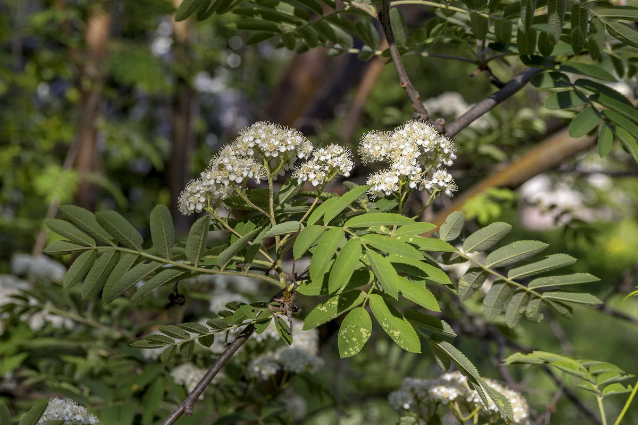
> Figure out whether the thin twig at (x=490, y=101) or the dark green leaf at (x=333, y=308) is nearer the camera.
the dark green leaf
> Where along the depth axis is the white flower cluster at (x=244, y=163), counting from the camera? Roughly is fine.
roughly 49 cm
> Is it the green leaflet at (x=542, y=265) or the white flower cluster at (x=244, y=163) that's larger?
the white flower cluster
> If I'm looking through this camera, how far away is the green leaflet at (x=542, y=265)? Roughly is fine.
roughly 54 cm
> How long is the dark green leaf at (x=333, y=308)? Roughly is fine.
roughly 4 cm
